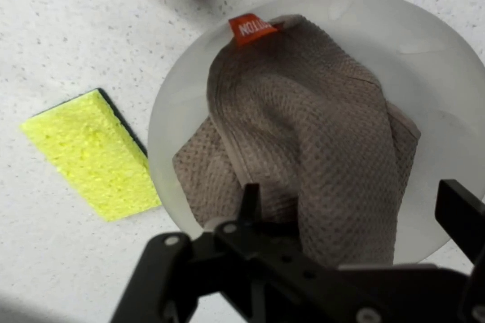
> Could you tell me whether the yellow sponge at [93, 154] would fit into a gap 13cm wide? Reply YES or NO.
YES.
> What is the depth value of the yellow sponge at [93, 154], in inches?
10.7in.
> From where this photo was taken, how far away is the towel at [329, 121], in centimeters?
16.6cm.
